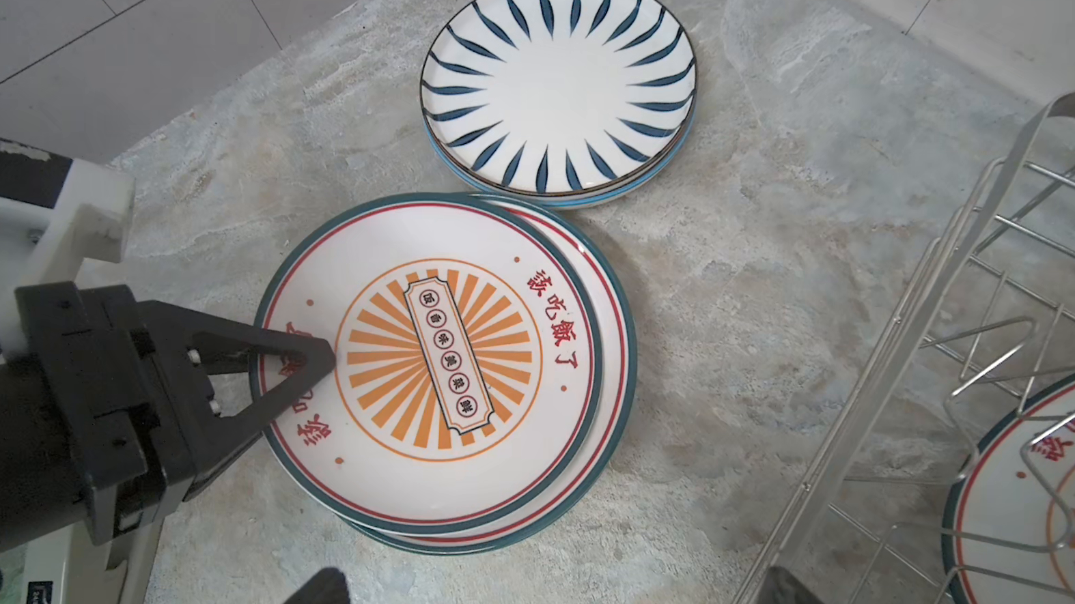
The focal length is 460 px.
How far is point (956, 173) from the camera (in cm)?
32.1
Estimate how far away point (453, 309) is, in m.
0.274
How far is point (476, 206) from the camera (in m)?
0.283
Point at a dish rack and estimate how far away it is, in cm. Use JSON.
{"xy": [999, 322], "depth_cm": 28.3}
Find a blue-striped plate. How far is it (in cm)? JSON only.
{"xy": [558, 83], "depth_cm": 34.9}
